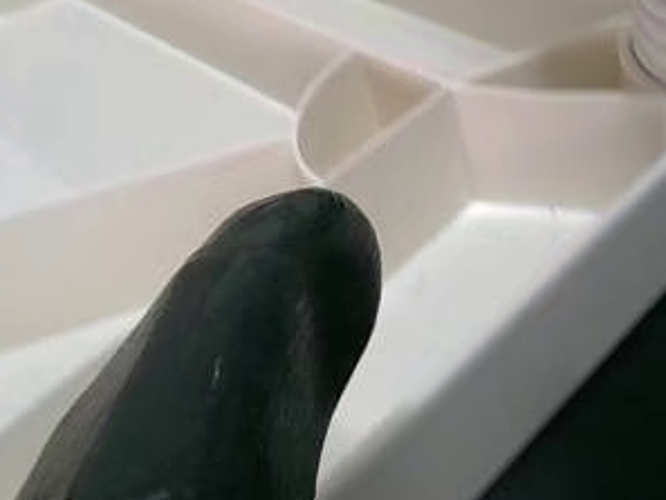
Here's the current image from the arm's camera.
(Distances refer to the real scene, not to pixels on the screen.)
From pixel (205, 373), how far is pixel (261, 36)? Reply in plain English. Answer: It's about 19.8cm.
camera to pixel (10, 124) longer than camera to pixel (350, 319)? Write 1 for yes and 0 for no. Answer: 1
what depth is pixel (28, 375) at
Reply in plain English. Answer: Estimated at 19.5cm.
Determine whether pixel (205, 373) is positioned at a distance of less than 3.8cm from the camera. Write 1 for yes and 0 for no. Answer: 0
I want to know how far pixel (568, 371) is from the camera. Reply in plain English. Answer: I'd estimate 16.4cm.
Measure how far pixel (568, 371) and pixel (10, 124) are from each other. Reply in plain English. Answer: Best guess: 17.7cm.
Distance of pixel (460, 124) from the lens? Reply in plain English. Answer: Looks like 19.2cm.
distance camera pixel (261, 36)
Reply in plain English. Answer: 25.3cm.
